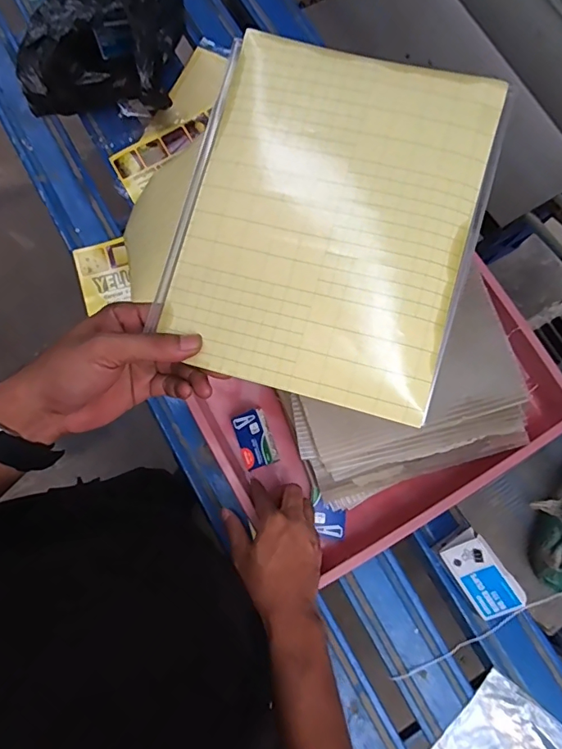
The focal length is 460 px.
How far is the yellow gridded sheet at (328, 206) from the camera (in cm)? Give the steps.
Endpoints: (371, 59), (279, 390)
Physical span ≈ 24.5 cm
Apparent span = √((371 − 279)² + (390 − 59)²) = 344 px
Distance = focal length × physical span ÷ apparent span = 460 × 24.5 ÷ 344 = 32.8 cm
